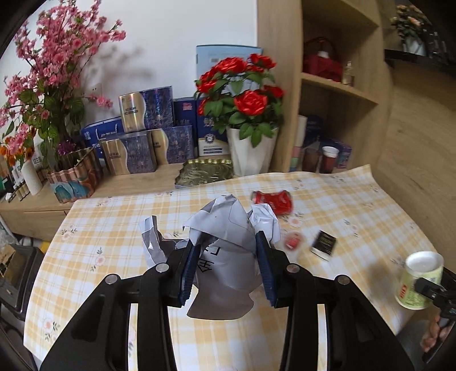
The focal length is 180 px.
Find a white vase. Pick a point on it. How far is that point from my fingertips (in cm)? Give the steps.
Where the fingertips would meet: pixel (226, 235), depth ≈ 13.1 cm
White vase: pixel (249, 160), depth ≈ 55.5 cm
Forward = object depth - fingertip depth = 55.5 - 13.1 = 42.4 cm
Right of the fingertips ≈ 7.3 cm
Down from the fingertips ≈ -12.9 cm
Distance = √(forward² + right² + down²) = √(42.4² + 7.3² + (-12.9)²) = 44.9 cm
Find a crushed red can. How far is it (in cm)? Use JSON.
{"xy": [281, 201], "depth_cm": 40.7}
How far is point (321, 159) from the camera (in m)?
0.64
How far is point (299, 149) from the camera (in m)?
0.57
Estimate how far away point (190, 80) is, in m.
0.66
